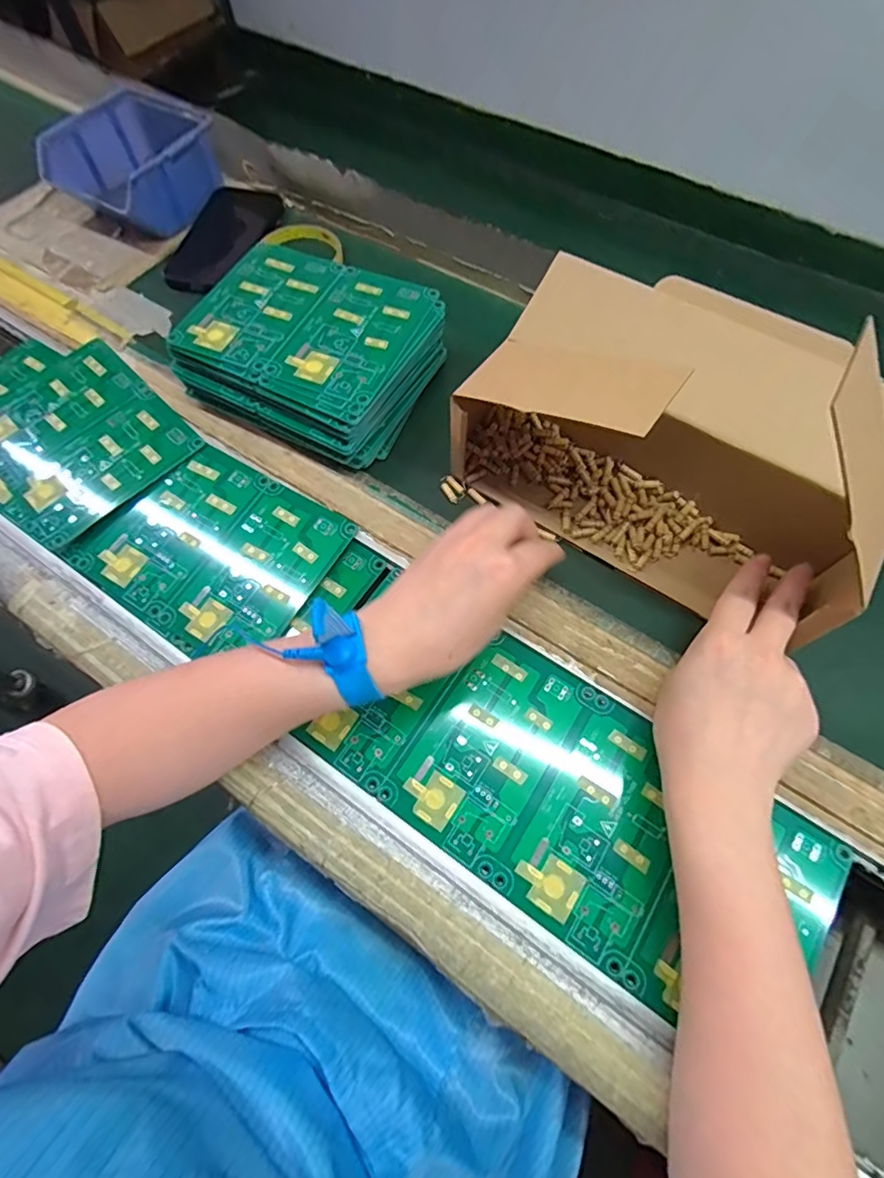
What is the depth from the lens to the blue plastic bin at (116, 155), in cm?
54.5
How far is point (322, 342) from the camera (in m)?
0.402
